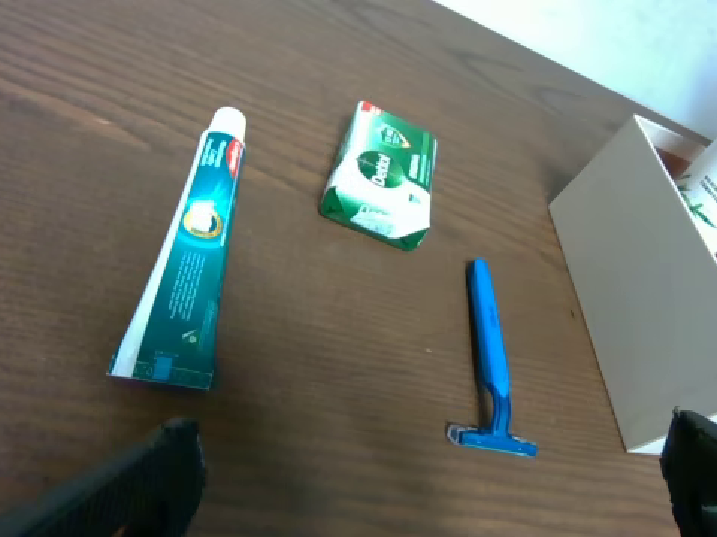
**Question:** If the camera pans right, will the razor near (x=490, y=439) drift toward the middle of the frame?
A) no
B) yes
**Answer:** B

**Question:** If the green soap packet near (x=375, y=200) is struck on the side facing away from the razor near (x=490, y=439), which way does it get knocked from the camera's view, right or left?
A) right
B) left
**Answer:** A

